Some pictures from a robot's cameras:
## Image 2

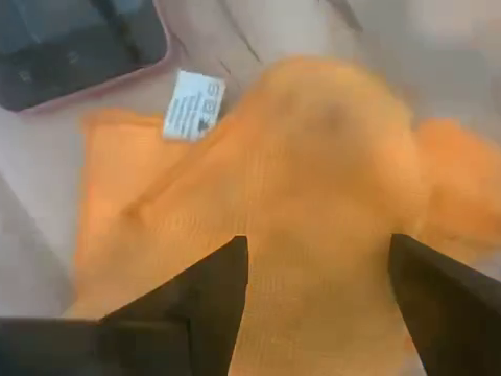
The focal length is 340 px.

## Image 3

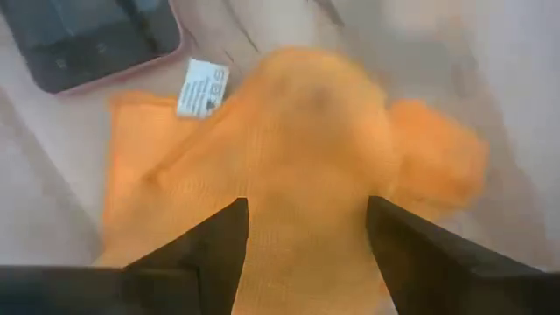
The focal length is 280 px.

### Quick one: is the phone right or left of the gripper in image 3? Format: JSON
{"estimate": "left"}

